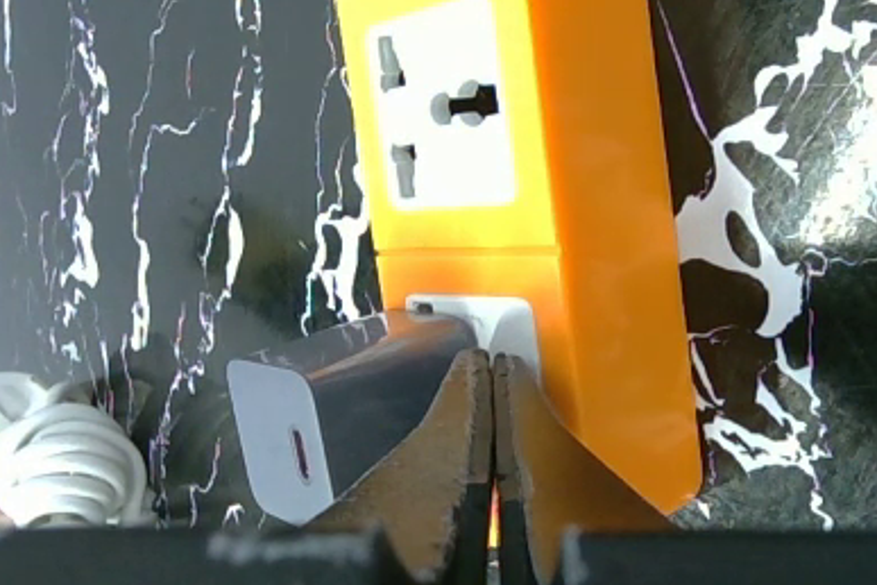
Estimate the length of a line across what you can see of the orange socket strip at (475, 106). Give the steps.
Actual span ≈ 5.6 cm
Edge pixels: (356, 121), (655, 85)
Apparent span = sqrt((655 - 356)^2 + (121 - 85)^2) = 301 px
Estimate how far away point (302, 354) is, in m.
0.144
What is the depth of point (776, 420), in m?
0.152
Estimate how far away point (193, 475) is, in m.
0.335
